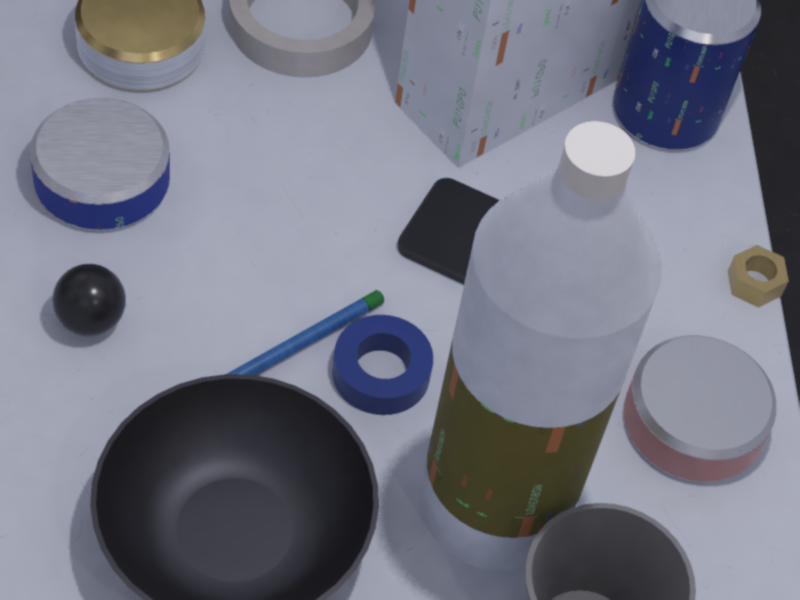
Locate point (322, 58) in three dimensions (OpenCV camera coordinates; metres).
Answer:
(-0.052, -0.161, 1.135)

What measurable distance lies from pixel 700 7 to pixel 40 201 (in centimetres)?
42.8

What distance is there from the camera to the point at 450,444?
2.886 feet

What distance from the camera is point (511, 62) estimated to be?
105.9 cm

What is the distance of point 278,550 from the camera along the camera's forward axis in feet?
3.080

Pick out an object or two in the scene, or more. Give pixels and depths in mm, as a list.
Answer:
- bowl (234,493): 956 mm

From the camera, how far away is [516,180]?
1113mm

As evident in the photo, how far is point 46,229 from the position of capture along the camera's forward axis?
3.458ft

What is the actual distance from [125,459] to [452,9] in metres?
0.333

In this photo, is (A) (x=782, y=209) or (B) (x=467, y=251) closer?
(B) (x=467, y=251)

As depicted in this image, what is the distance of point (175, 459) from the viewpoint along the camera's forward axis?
37.65 inches

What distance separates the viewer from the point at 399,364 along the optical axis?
3.352 feet

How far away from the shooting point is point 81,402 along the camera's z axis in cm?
98.5

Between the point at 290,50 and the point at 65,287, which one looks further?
the point at 290,50

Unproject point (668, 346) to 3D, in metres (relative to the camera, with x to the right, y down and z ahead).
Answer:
(0.158, 0.027, 1.005)

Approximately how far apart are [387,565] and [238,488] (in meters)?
0.094

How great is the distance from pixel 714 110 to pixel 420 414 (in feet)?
0.961

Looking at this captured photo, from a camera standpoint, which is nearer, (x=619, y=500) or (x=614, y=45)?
(x=619, y=500)
